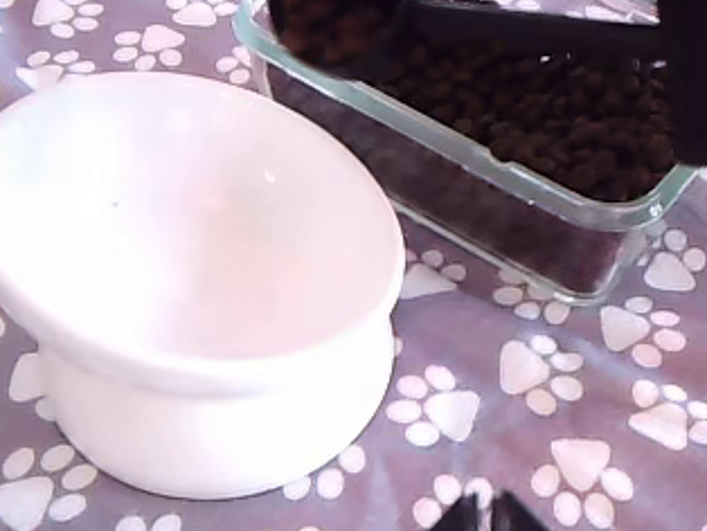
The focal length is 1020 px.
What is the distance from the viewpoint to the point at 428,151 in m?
0.373

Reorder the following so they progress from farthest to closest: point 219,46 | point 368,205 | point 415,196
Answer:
point 219,46, point 415,196, point 368,205

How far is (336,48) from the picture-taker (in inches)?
12.35

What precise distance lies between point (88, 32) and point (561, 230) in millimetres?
255

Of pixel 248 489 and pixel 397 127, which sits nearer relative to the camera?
pixel 248 489

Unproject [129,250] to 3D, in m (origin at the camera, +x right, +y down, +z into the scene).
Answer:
(-0.073, -0.005, 0.343)

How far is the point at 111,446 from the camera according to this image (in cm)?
32.6

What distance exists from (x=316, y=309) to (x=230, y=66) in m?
0.188

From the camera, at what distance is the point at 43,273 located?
0.958 ft

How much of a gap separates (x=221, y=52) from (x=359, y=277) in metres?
0.198

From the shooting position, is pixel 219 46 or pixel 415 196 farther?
pixel 219 46

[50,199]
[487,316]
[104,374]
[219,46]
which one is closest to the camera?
[104,374]

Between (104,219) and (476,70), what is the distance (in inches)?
6.36

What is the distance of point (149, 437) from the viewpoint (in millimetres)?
313

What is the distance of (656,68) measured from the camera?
39.8 cm

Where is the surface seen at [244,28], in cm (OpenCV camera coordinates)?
(-4.1, -8.9, 39.4)

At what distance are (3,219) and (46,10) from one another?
23.7 centimetres

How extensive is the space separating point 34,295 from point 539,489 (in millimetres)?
167

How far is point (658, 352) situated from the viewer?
0.364 m

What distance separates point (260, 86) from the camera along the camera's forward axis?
1.524ft

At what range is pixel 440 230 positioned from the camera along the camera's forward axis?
0.404 metres

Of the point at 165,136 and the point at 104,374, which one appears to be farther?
the point at 165,136

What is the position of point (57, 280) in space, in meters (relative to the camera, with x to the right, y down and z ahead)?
(-0.082, 0.004, 0.294)
